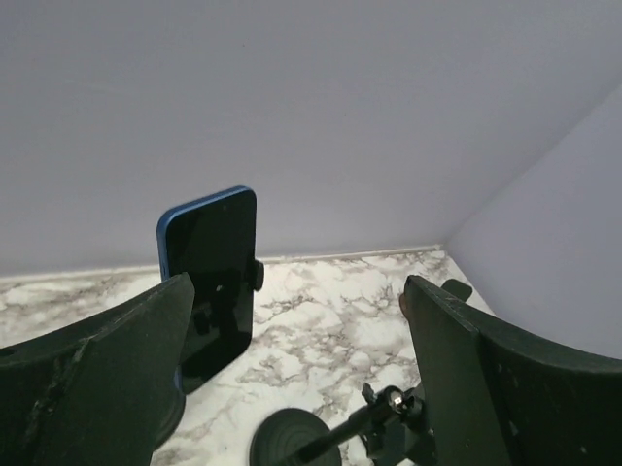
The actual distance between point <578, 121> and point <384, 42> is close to 0.650 m.
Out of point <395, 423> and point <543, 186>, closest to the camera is point <395, 423>.
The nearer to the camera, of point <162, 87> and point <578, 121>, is point <162, 87>.
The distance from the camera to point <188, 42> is 0.306 m.
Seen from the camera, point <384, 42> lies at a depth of 0.400 m.
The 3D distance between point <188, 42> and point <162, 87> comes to 0.045 m.
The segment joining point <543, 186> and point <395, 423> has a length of 0.759 m.
